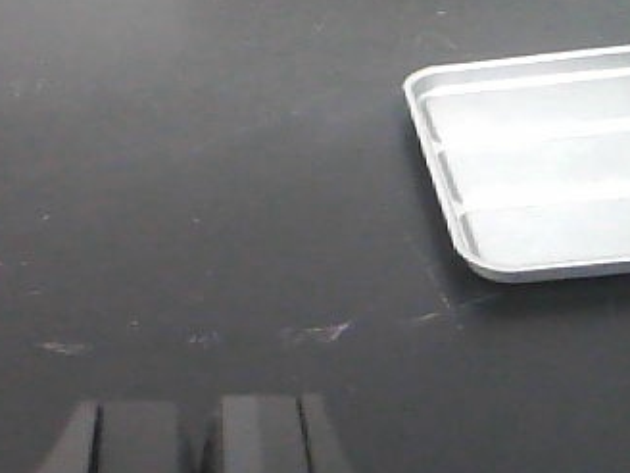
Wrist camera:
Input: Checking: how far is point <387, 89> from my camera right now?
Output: I'd estimate 45.3 cm.
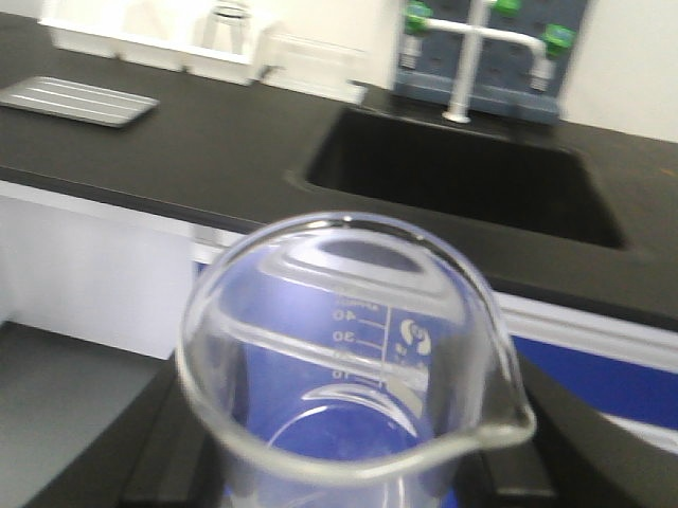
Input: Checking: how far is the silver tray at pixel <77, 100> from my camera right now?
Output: I'd estimate 96.3 cm.
